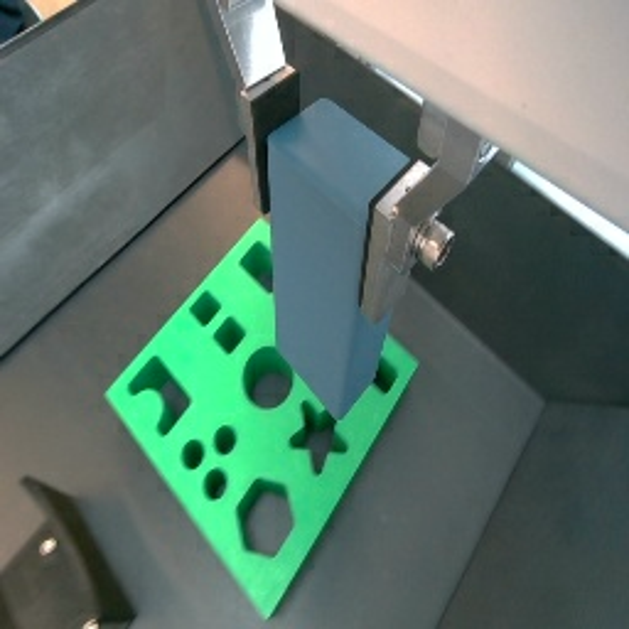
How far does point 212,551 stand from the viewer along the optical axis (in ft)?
1.237

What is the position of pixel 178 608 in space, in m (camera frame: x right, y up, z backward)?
(-0.122, -0.209, -0.359)

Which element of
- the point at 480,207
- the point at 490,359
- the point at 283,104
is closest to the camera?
the point at 283,104

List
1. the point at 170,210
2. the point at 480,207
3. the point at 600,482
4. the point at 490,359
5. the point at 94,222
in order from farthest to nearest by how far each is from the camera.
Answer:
the point at 170,210 → the point at 94,222 → the point at 490,359 → the point at 480,207 → the point at 600,482

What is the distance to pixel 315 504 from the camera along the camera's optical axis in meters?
0.345

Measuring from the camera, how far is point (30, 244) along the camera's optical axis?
46.1 centimetres

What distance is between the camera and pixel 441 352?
0.456m

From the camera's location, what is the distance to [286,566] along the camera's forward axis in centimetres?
32.7

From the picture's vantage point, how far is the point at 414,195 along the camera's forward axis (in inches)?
4.21

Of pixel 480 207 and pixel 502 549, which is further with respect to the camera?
pixel 480 207

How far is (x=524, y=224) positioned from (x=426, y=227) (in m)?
0.327

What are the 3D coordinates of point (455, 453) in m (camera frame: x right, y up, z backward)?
(0.160, -0.112, -0.411)

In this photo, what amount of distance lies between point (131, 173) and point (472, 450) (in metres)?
0.497

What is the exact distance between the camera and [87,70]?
0.485 meters

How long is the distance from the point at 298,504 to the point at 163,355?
7.19 inches

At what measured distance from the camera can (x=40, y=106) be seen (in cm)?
46.2

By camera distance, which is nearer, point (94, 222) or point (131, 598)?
point (131, 598)

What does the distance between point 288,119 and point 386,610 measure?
34.8cm

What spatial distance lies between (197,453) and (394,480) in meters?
0.204

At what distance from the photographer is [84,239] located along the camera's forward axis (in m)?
0.489

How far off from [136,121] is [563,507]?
0.594m

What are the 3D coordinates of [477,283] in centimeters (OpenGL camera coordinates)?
(19.4, 2.6, -43.5)

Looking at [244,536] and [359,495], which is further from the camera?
[359,495]
